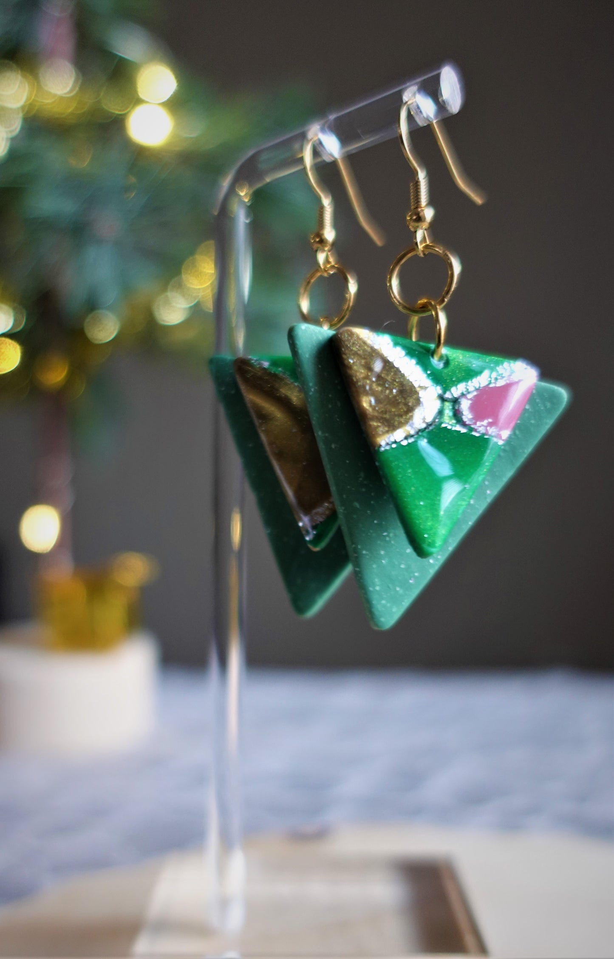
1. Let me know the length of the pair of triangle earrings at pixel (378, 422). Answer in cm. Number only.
6.1
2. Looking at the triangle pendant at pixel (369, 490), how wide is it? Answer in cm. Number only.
3.2
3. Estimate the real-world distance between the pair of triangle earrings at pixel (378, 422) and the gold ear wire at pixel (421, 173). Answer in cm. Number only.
3.3
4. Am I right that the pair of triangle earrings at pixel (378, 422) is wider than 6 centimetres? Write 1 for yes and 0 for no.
0
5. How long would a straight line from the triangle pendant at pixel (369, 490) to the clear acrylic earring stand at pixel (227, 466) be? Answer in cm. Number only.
3.7
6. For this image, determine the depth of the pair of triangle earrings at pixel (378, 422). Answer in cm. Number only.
14.7
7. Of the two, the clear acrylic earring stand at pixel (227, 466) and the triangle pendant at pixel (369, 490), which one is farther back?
clear acrylic earring stand
